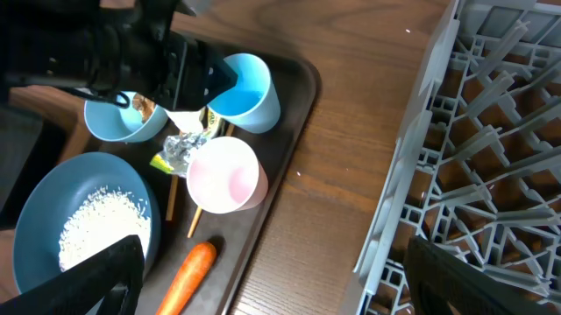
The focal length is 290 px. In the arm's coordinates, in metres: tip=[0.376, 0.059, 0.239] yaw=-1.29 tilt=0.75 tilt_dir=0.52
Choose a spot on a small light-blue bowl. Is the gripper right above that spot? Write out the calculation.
Small light-blue bowl: pixel (114, 122)
Going straight down, the gripper lands at: (325, 248)
Offset right in the image ≈ -0.302 m
Offset up in the image ≈ 0.175 m
Image right, in the arm's axes = (cos(yaw), sin(yaw)) = (cos(-1.29), sin(-1.29)) = (0.277, -0.961)
Image up, in the arm's axes = (-sin(yaw), cos(yaw)) = (0.961, 0.277)
Move = offset right · image right + offset up · image up = -0.302 · (0.277, -0.961) + 0.175 · (0.961, 0.277) = (0.085, 0.339) m
Goal = tip + move = (0.376, 0.059) + (0.085, 0.339) = (0.461, 0.398) m
Distance to move = √(0.085² + 0.339²) = 0.349 m
Lined up (within 0.02 m)? 0.349 ≥ 0.02, so no
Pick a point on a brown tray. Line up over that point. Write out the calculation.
Brown tray: pixel (230, 230)
Going straight down, the gripper lands at: (325, 248)
Offset right in the image ≈ -0.115 m
Offset up in the image ≈ 0.020 m
Image right, in the arm's axes = (cos(yaw), sin(yaw)) = (cos(-1.29), sin(-1.29)) = (0.277, -0.961)
Image up, in the arm's axes = (-sin(yaw), cos(yaw)) = (0.961, 0.277)
Move = offset right · image right + offset up · image up = -0.115 · (0.277, -0.961) + 0.020 · (0.961, 0.277) = (-0.013, 0.116) m
Goal = tip + move = (0.376, 0.059) + (-0.013, 0.116) = (0.363, 0.175) m
Distance to move = √((-0.013)² + 0.116²) = 0.117 m
Already lined up (within 0.02 m)? 0.117 ≥ 0.02, so no
